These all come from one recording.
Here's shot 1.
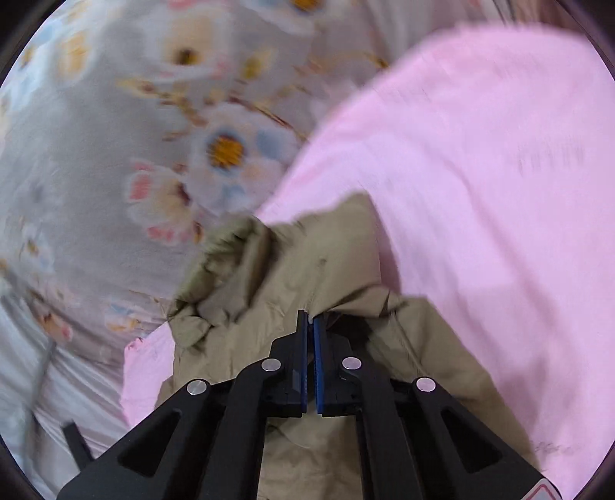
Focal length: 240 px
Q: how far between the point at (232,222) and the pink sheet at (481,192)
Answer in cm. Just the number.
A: 28.0
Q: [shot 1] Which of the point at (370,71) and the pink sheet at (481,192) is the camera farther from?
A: point at (370,71)
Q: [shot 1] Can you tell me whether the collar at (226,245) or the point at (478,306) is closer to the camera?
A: point at (478,306)
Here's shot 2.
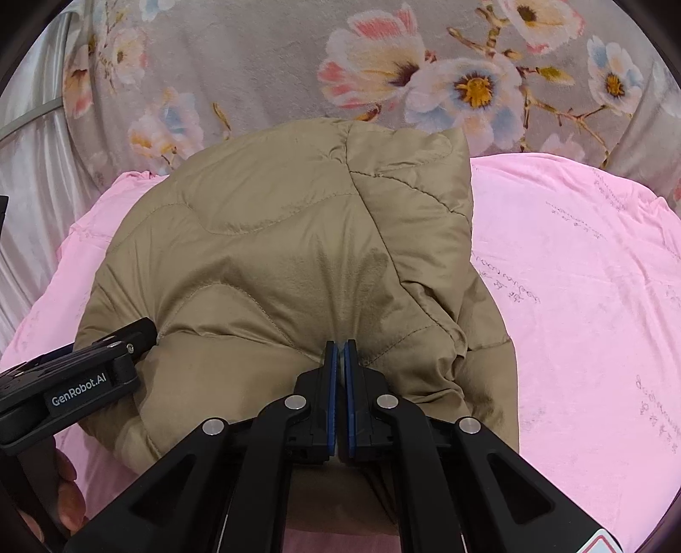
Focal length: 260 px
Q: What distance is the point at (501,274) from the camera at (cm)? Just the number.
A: 20.6
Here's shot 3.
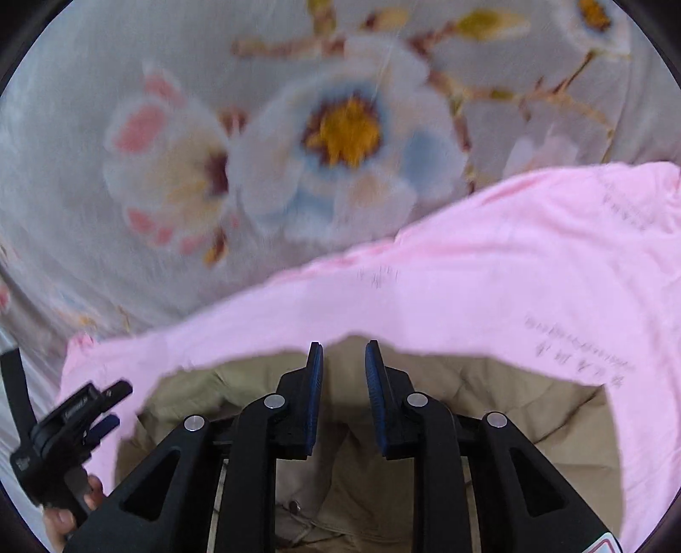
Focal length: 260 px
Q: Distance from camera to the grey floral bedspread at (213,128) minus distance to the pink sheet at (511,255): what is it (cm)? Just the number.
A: -4.4
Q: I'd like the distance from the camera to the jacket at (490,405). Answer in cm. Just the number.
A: 12.8
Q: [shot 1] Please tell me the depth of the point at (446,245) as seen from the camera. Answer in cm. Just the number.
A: 13.7
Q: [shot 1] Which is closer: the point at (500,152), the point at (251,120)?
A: point at (500,152)
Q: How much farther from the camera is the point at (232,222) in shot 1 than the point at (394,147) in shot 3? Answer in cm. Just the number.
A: 9.9
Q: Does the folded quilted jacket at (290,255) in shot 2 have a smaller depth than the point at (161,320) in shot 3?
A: Yes.
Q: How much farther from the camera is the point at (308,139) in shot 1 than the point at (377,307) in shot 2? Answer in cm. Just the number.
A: 28.7
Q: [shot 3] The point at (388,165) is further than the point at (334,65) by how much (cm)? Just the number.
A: 7.7
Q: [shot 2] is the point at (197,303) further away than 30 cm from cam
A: No.
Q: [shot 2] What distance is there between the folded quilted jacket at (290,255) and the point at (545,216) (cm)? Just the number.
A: 33.4
